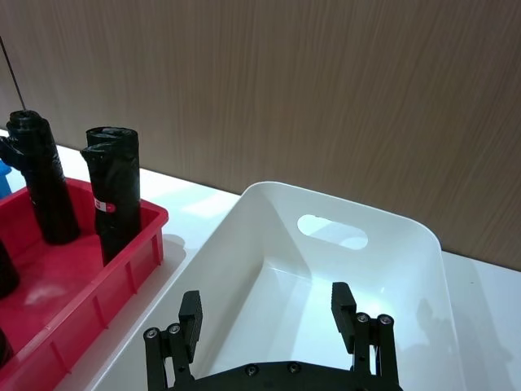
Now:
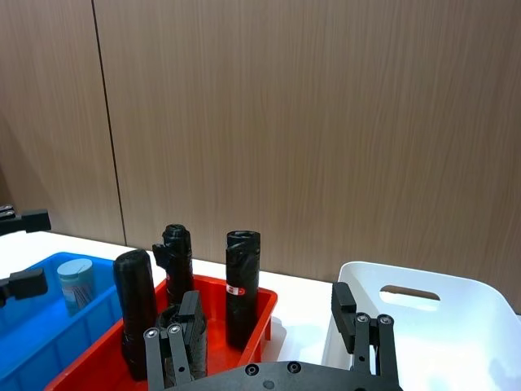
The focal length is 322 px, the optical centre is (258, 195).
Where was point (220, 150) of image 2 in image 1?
[123, 10]
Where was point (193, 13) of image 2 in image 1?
out of view
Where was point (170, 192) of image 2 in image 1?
[70, 69]
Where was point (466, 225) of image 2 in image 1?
[430, 145]
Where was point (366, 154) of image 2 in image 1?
[316, 32]
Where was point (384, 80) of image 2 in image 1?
out of view
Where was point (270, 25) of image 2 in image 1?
out of view
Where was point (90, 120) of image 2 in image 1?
out of view
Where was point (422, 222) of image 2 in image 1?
[376, 137]
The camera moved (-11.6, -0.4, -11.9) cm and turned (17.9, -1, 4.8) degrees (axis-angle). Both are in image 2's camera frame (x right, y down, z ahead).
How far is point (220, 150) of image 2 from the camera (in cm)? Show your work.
Match in image 1: (123, 10)
Lens distortion: small
Corrected for the turn = (123, 10) rotated by (-17.9, 1, -4.8) degrees = (135, 137)
Parallax in x = 135 - 220 = -85 px
Pixels from centre = 135 - 258 = -123 px
Depth = (focal length * move right - pixels from centre * move ahead) / parallax = (322 * (-11.6) - (-123) * (-11.9)) / (-85) = (-3735.2 - 1463.7) / (-85) = -5198.9 / (-85) = 61.2 cm
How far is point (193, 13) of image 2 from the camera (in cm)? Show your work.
Match in image 1: out of view, so can't triangulate
Estimated depth: about 54.1 cm
